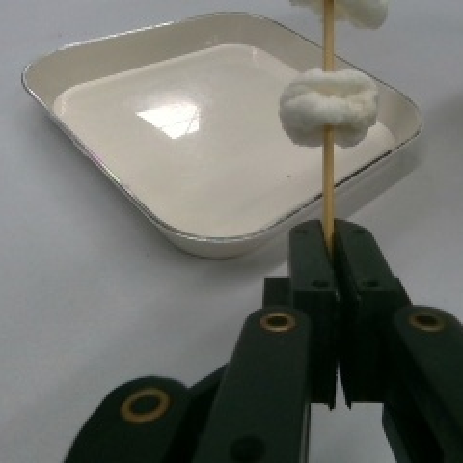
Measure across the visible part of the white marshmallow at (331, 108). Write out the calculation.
True size ≈ 2.0 cm
Edges: (280, 108), (377, 108)
Size in the image = 377 − 280 = 97 px
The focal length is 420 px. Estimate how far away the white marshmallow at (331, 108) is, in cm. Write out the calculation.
Depth = focal length × true size ÷ size in the image = 420 × 2.0 ÷ 97 = 8.7 cm
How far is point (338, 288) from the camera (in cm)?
8.4
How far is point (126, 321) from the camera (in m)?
0.135
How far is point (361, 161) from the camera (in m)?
0.206
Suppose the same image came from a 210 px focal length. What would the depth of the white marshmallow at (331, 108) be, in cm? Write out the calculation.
Depth = focal length × true size ÷ size in the image = 210 × 2.0 ÷ 97 = 4.3 cm
